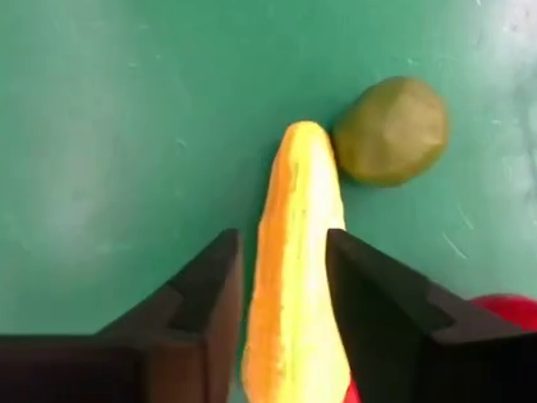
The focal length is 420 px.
How wide do my fingers need to spread to hold the green fruit?
a) 2.7 cm b) 5.1 cm
Answer: b)
How far into the scene is the green fruit, counting from the camera?
a) 16.9 cm b) 11.6 cm
Answer: a)
